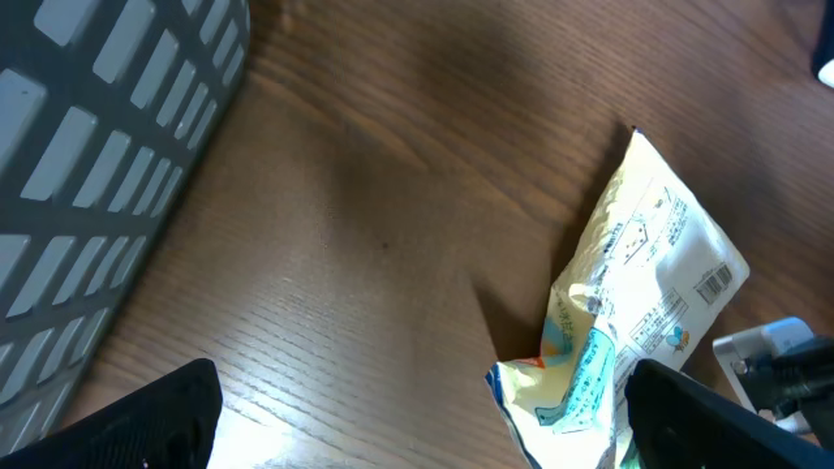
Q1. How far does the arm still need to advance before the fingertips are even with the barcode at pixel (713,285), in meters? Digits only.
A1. 0.15

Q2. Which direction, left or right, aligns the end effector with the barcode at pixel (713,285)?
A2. right

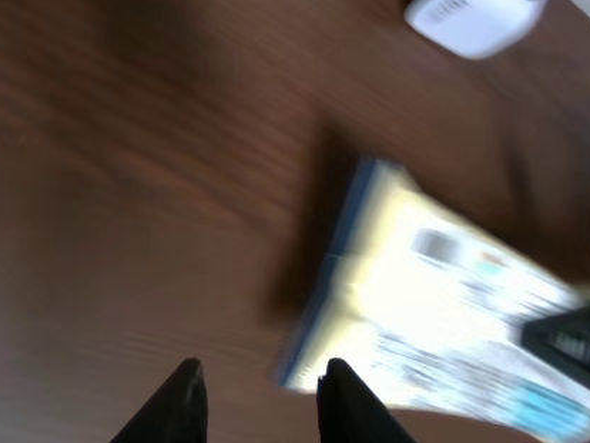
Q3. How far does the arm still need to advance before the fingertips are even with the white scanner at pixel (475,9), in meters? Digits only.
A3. 0.31

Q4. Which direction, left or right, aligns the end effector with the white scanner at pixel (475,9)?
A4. right

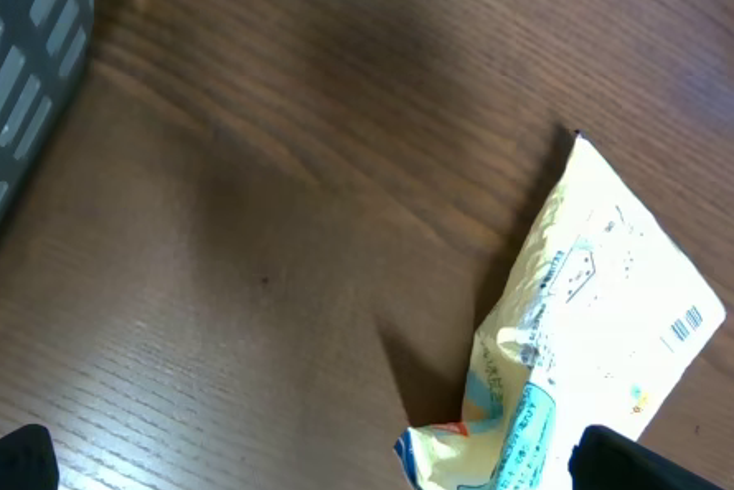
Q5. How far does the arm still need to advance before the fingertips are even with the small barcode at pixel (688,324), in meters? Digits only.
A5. 0.16

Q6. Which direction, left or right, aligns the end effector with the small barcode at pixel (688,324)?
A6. right

